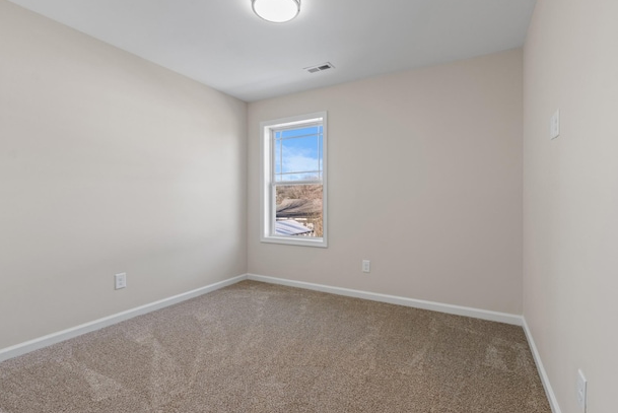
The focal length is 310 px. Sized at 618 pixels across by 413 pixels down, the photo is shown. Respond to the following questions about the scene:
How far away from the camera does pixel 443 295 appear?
310 centimetres

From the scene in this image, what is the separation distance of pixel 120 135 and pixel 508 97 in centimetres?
353

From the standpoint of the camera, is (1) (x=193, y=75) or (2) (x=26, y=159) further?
(1) (x=193, y=75)

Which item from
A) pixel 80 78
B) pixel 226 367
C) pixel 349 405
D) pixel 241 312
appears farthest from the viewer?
pixel 241 312

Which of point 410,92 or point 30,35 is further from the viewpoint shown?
point 410,92

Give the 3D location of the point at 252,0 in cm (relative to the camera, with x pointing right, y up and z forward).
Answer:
(-39, 140, 209)

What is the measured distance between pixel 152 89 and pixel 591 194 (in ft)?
11.3

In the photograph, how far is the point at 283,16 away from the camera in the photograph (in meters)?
2.16

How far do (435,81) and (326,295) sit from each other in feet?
8.42

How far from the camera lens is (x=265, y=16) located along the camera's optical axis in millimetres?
2165

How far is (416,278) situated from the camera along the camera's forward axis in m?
3.22

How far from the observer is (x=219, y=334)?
8.45 feet

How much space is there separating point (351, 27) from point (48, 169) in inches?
102

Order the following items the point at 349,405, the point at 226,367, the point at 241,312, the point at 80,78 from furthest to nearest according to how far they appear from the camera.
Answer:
the point at 241,312 → the point at 80,78 → the point at 226,367 → the point at 349,405

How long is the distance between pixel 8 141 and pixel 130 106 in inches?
39.0

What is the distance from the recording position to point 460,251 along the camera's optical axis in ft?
9.88

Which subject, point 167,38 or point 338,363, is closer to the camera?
point 338,363

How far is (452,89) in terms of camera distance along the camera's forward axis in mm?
3022

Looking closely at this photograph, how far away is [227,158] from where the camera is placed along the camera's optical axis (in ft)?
13.1

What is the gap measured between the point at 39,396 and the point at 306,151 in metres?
3.24

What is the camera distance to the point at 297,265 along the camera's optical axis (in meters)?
3.94

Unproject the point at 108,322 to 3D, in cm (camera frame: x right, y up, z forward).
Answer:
(-177, -102, 273)

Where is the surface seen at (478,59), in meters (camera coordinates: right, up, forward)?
(1.58, 1.38, 2.90)
